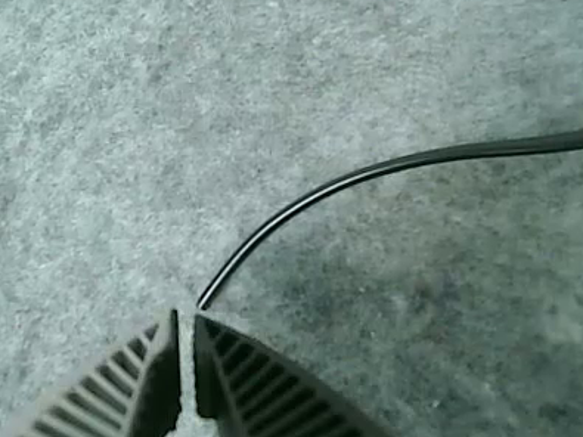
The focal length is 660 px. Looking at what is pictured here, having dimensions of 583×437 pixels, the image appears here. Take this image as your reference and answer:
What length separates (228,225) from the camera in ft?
0.561

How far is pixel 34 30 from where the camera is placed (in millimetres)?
210

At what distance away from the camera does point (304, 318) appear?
0.158 m

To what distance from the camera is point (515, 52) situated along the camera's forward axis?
6.38 inches

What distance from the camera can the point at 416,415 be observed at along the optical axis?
0.147 m

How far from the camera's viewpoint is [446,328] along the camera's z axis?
15.0 cm

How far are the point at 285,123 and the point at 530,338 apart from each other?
0.258ft

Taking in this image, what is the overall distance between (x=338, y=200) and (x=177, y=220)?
4.4 cm

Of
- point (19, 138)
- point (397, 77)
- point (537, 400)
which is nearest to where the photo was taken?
point (537, 400)

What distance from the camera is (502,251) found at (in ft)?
0.496

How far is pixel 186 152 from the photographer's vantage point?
0.595ft

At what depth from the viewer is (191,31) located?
7.61 inches

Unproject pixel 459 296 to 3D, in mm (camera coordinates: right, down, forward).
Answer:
(37, 17, 151)

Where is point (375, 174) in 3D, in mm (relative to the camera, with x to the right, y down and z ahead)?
(20, -10, 161)

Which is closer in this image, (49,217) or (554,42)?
(554,42)

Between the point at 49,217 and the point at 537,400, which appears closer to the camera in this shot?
the point at 537,400

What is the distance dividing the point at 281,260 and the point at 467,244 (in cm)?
4.4

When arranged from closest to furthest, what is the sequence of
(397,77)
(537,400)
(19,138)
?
(537,400) → (397,77) → (19,138)

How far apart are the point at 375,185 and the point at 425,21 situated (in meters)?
0.045

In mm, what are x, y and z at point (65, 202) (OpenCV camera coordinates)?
(-65, -4, 188)

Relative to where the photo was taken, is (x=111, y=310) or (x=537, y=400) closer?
(x=537, y=400)

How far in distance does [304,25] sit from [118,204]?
71 mm

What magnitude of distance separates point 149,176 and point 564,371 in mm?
112
